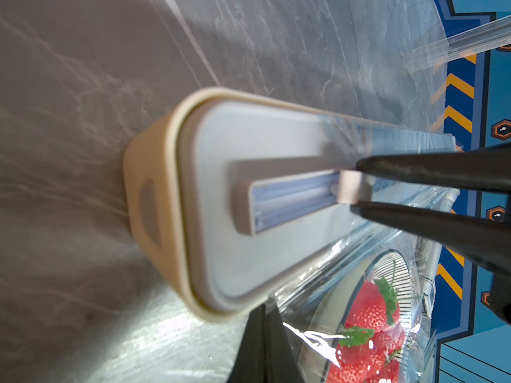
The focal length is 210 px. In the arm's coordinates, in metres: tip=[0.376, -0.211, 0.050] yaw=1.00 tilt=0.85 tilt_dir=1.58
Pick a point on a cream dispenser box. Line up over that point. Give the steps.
Cream dispenser box: at (232, 139)
Going straight down, the gripper lands at: (223, 282)
Offset right in the image: about -0.031 m, ignoring height (the point only appears right of the landing spot because of the viewpoint)
Offset up in the image: about 0.065 m
Image right, in the arm's axes = (cos(yaw), sin(yaw)) = (cos(1.00), sin(1.00)) = (0.540, 0.841)
Image up, in the arm's axes = (-sin(yaw), cos(yaw)) = (-0.841, 0.540)
Move = offset right * image right + offset up * image up = -0.031 * (0.540, 0.841) + 0.065 * (-0.841, 0.540) = (-0.071, 0.009) m
Target = tip + move = (0.376, -0.211) + (-0.071, 0.009) = (0.305, -0.202) m
Distance to move = sqrt((-0.071)^2 + 0.009^2) = 0.072 m
Lined up to begin with (within 0.02 m)? 0.072 >= 0.02, so no
